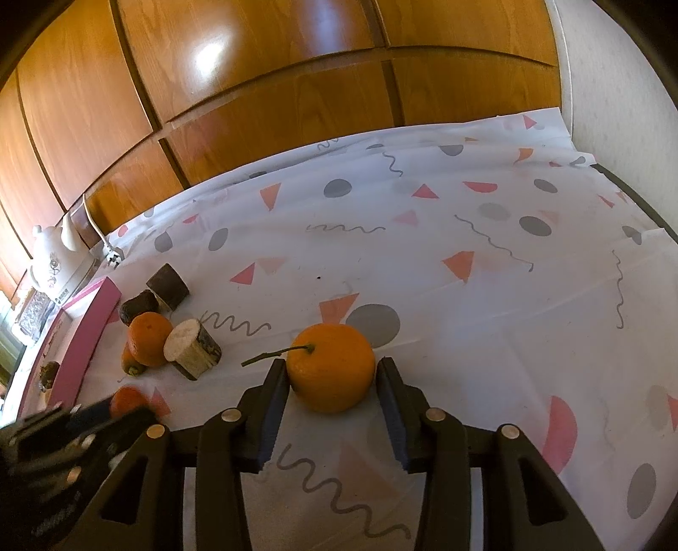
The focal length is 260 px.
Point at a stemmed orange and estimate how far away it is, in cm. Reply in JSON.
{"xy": [331, 368], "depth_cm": 9.9}
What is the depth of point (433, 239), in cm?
17.8
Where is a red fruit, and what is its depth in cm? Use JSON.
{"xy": [127, 400], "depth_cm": 11.5}
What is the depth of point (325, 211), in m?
0.239
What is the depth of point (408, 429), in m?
0.070
